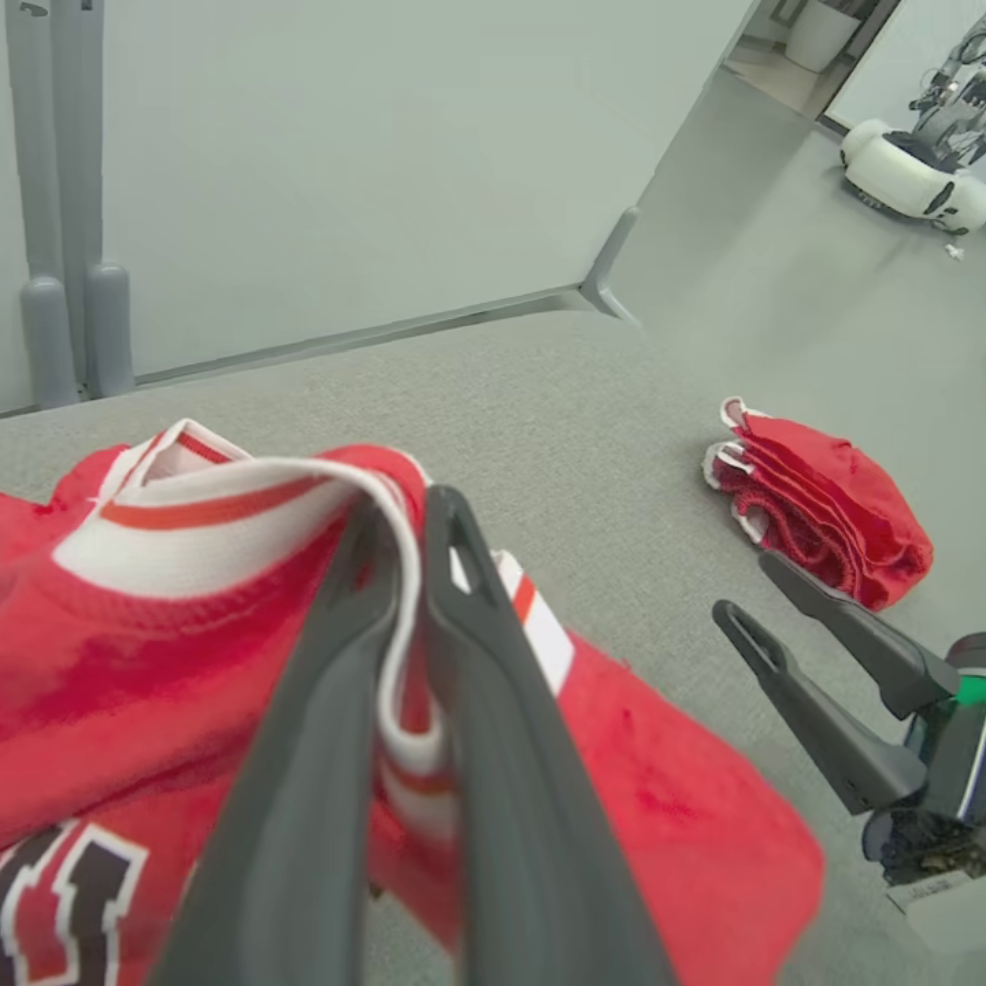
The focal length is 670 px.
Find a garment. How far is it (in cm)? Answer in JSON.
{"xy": [820, 508], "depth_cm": 42.3}
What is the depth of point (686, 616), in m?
0.390
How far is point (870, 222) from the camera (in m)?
2.479
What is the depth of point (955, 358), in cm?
184.0
